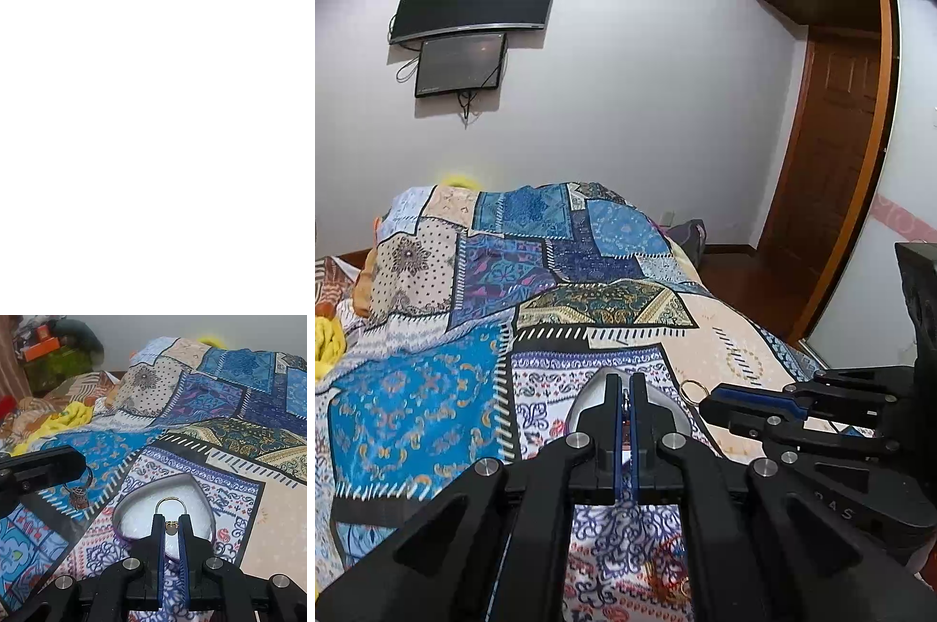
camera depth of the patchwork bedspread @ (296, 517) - 21.3 centimeters
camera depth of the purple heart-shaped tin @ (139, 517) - 20.9 centimeters
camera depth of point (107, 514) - 25.2 centimeters
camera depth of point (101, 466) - 32.1 centimeters
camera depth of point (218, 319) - 110.4 centimeters
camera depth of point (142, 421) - 54.5 centimeters
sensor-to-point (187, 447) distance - 29.6 centimeters
